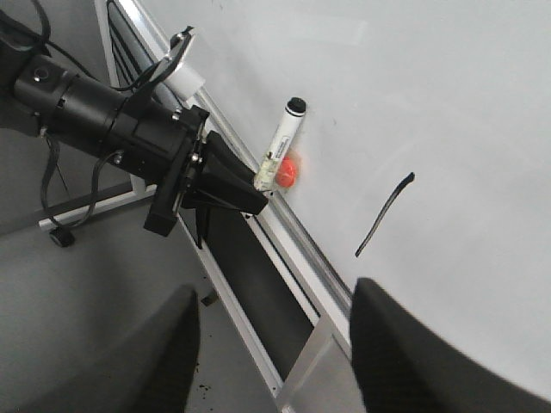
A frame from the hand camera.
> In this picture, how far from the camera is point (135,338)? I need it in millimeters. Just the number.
82
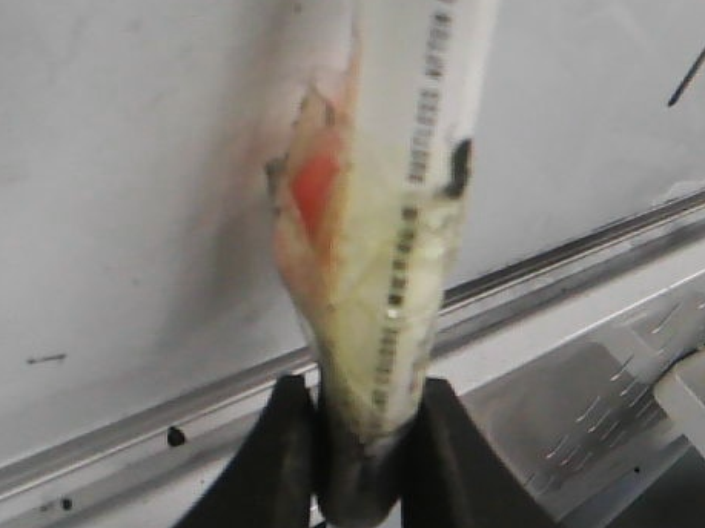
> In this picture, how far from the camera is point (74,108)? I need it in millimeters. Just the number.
81
